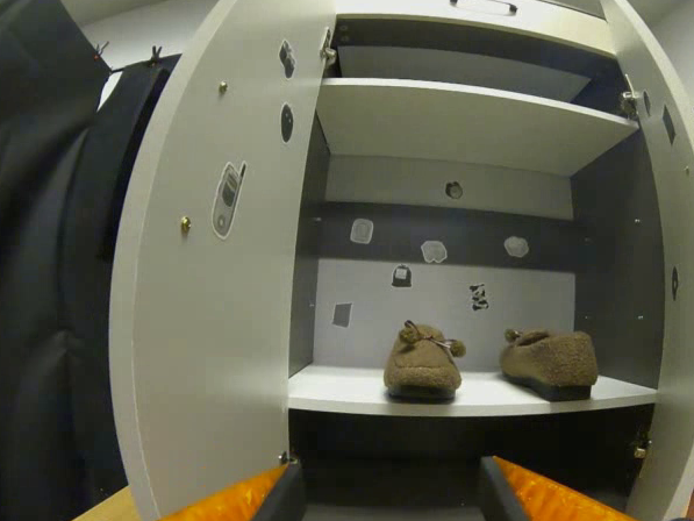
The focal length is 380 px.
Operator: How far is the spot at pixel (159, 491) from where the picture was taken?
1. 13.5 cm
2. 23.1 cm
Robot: 1. 13.5 cm
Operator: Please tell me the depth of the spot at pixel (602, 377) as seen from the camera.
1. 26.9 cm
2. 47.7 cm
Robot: 2. 47.7 cm
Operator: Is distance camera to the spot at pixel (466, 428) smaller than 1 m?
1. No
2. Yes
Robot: 2. Yes
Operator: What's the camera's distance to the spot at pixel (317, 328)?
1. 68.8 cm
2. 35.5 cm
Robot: 1. 68.8 cm
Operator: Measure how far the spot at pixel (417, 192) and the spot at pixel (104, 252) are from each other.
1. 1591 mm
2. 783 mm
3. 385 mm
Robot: 2. 783 mm
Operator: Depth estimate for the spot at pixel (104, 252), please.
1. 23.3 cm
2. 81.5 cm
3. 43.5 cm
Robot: 2. 81.5 cm
